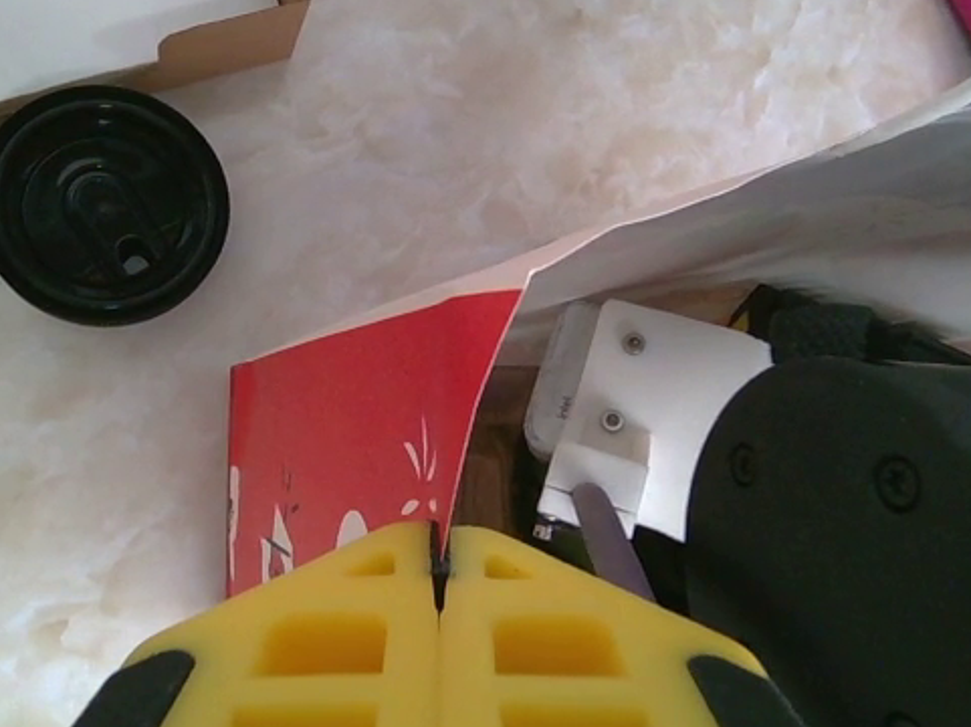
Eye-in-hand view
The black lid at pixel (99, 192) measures 9.0 cm across.
